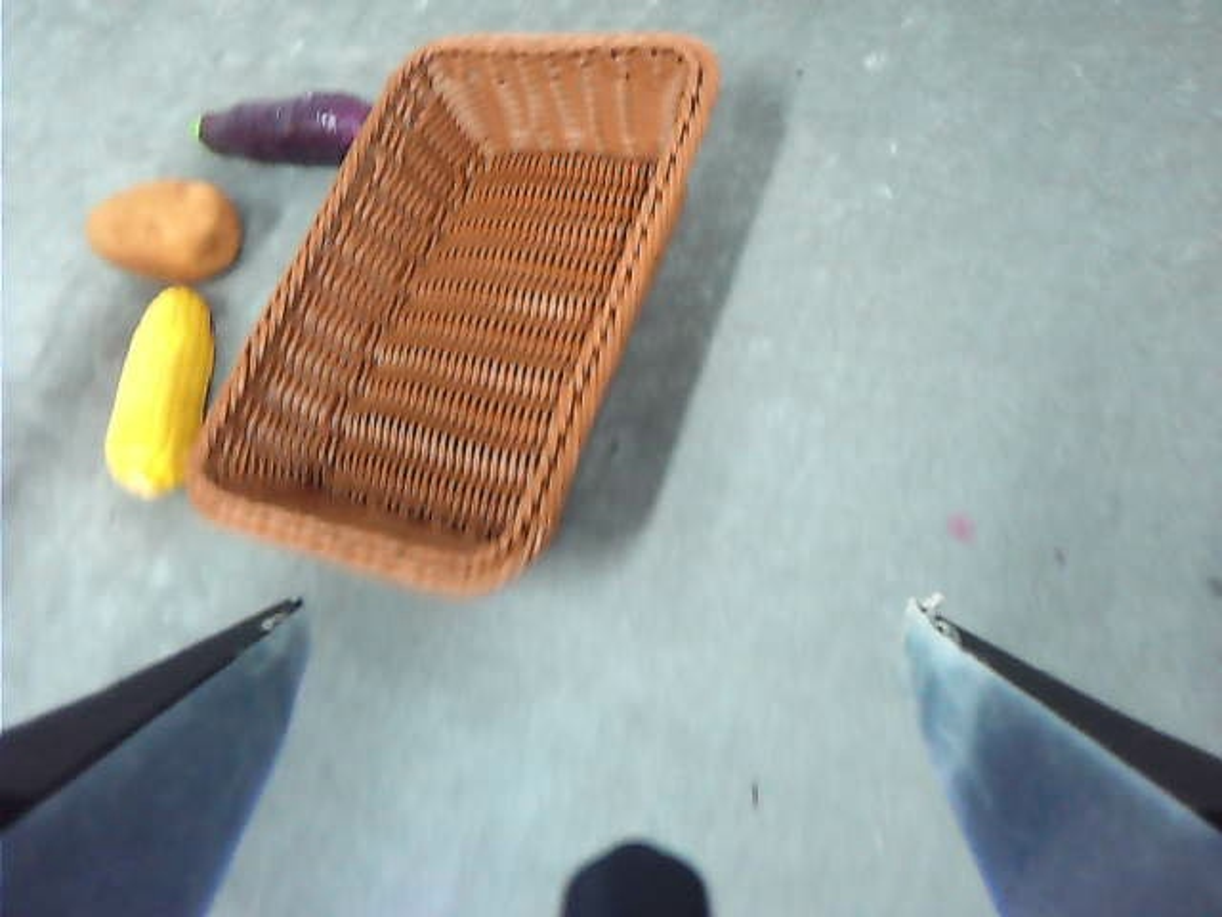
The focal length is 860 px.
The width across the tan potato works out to 6 centimeters.
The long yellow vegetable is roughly 5 centimeters across.
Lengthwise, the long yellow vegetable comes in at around 13 centimeters.
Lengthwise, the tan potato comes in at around 9 centimeters.
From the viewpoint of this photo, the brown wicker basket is 45 centimeters away.
